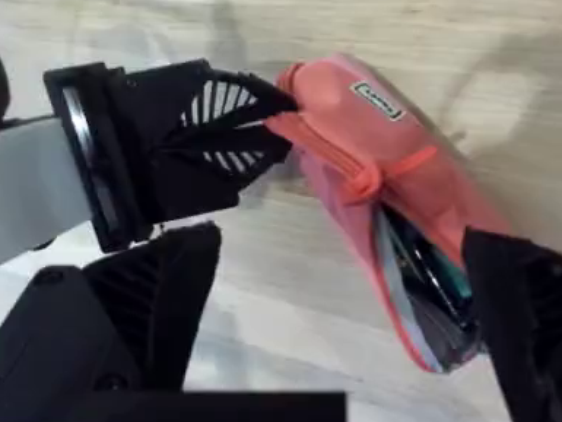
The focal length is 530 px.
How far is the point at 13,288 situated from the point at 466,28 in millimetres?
502

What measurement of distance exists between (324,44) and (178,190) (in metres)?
0.165

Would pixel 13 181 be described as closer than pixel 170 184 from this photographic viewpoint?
Yes

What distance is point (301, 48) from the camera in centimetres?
40.1

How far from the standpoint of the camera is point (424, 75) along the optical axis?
0.366 m

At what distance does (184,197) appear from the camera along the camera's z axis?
0.314 m

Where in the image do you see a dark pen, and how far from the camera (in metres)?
[428, 276], 0.320 metres

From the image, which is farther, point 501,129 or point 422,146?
point 501,129

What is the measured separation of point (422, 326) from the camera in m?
0.303

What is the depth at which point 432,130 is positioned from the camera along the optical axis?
370 millimetres

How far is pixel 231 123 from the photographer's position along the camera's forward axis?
315 mm

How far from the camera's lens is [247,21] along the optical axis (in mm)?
416

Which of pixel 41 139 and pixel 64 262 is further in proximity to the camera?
pixel 64 262

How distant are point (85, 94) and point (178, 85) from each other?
0.048 metres

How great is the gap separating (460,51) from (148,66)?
25.9cm

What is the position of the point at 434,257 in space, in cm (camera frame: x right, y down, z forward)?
(9.3, 2.8, 31.6)

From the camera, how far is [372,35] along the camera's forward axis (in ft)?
1.233

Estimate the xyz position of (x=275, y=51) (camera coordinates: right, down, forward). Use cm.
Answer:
(-0.4, -12.3, 41.1)
